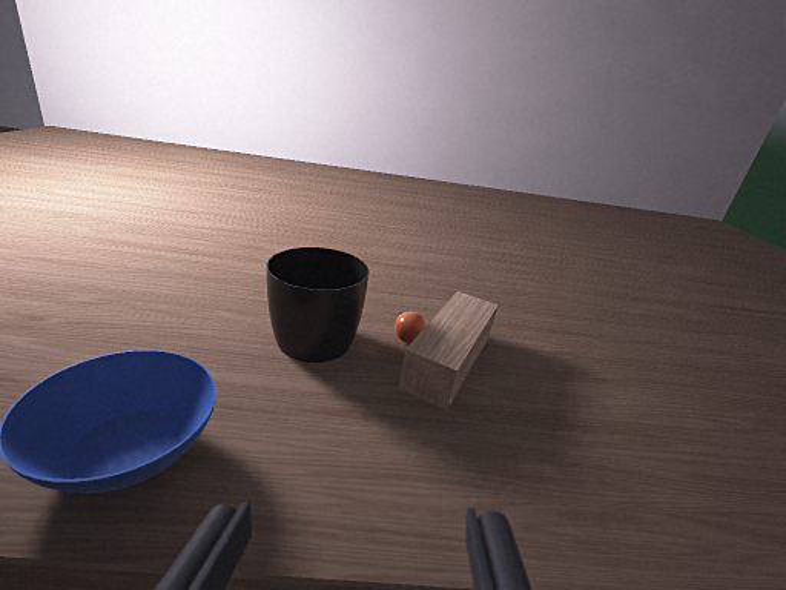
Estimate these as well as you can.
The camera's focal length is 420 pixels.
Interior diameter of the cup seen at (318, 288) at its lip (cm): 9.0
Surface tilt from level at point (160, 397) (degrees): 48
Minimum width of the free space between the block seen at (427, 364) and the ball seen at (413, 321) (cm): 0.8
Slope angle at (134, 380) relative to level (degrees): 55
